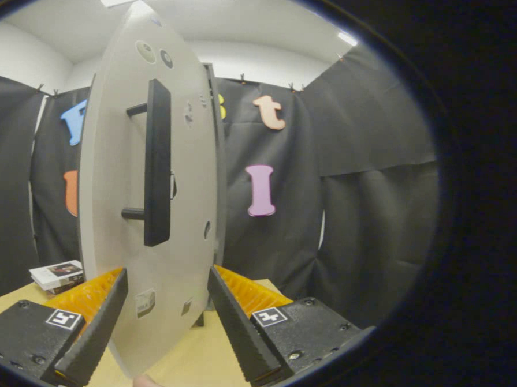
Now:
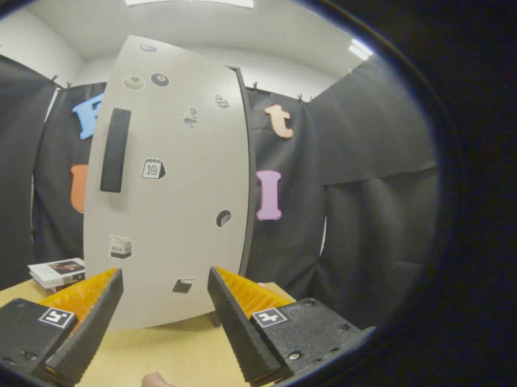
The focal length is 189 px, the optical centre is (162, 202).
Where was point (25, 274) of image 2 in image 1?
[28, 278]
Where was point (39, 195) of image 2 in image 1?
[37, 202]
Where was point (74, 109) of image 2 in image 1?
[63, 116]
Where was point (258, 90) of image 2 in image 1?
[246, 82]
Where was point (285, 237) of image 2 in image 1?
[281, 231]
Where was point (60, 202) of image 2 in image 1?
[57, 207]
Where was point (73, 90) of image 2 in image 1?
[60, 97]
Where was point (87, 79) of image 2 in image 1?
[74, 84]
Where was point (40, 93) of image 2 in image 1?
[28, 103]
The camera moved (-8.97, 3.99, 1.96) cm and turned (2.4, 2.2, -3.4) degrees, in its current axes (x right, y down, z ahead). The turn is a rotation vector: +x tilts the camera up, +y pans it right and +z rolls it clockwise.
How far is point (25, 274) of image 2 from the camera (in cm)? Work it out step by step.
Same point in image 1: (28, 278)
Lens distortion: too large to triangulate
Depth by eye ≈ 81.2 cm
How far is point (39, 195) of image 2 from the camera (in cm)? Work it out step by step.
Same point in image 1: (37, 202)
Lens distortion: too large to triangulate
Depth by eye ≈ 92.6 cm
